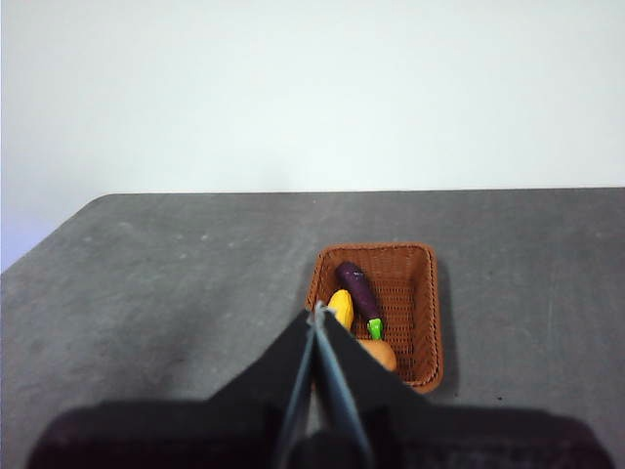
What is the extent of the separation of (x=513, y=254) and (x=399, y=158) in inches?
12.53

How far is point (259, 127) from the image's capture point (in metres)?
0.991

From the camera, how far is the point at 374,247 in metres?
0.740

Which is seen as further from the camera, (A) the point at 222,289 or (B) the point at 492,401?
(A) the point at 222,289

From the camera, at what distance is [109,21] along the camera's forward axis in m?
0.923

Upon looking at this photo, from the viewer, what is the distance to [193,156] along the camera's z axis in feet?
3.529

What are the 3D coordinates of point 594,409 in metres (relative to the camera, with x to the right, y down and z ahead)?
(0.328, 0.212, 0.528)

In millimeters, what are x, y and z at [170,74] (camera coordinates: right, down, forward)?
(-326, -345, 963)

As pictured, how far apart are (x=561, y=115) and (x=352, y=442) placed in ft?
2.988

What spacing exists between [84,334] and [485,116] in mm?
842

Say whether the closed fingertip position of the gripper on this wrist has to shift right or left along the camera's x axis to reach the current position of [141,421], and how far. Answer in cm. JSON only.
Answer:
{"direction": "left", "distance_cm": 2.2}

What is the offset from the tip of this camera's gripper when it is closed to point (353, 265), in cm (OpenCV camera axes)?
(5.4, 2.7, 59.4)

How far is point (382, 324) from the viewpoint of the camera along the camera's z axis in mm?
641

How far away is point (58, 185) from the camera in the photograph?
1.241m

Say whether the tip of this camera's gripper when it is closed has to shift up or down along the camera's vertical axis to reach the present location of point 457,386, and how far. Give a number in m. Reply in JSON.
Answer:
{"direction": "down", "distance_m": 0.176}

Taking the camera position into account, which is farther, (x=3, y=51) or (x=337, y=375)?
(x=3, y=51)

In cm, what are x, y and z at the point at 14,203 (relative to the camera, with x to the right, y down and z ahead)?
(-92.0, -8.8, 132.9)

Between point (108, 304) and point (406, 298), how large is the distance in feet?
1.788

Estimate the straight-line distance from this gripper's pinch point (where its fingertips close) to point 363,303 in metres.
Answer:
0.540

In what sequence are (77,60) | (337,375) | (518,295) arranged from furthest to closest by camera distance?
(77,60), (518,295), (337,375)

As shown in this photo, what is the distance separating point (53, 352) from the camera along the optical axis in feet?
2.437

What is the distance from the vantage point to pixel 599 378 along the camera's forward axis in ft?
1.837

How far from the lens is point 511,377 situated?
22.85 inches

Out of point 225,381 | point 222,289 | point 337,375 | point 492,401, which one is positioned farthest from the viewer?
point 222,289

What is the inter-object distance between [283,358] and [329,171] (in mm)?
936

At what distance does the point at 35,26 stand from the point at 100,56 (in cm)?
15.4

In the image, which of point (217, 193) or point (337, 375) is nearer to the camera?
point (337, 375)
